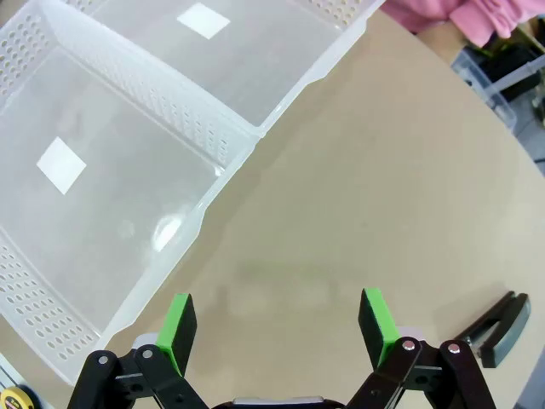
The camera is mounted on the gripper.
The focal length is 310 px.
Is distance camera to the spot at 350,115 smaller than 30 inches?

Yes.

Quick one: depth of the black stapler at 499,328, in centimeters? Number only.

24.5

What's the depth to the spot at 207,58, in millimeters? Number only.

277

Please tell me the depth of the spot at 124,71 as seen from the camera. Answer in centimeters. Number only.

22.2

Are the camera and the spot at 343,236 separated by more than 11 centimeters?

Yes.

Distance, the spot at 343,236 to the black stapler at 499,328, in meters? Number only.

0.203

